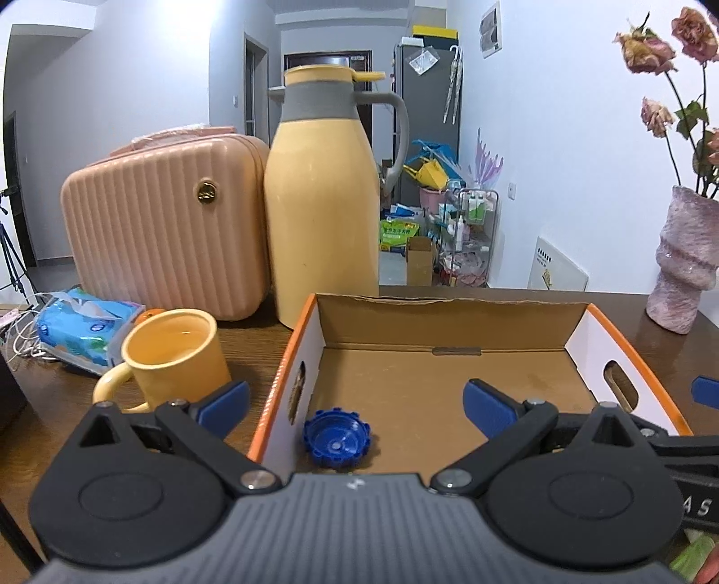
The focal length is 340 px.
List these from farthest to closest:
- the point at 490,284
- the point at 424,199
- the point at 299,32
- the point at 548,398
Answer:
the point at 299,32 > the point at 424,199 > the point at 490,284 > the point at 548,398

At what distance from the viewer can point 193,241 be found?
1.181ft

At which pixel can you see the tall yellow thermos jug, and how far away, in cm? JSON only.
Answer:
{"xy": [321, 215], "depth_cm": 35.3}

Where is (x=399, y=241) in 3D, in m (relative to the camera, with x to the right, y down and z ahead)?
(0.338, -0.463, 2.660)

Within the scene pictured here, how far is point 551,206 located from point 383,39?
380.3cm

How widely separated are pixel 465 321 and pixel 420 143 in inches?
98.35

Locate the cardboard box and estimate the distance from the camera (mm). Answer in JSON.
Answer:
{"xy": [449, 314], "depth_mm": 358}

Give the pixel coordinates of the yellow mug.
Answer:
[173,355]

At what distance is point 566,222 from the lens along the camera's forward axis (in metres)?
1.122

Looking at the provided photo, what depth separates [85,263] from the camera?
1.201 ft

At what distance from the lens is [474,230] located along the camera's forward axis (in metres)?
1.912

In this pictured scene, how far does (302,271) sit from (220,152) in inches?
6.55

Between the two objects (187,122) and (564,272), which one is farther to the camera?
(187,122)

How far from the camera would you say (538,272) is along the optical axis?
134.1 centimetres

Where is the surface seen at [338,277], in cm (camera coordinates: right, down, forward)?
(-2.2, -2.6, 39.1)

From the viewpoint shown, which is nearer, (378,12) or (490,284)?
(490,284)

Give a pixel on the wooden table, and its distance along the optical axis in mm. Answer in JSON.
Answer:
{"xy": [251, 350], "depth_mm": 386}

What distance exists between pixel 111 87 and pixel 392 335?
10.812 feet

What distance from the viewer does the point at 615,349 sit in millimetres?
273

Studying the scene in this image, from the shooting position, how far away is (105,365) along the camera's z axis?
29.9cm

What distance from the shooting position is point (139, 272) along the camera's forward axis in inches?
14.81
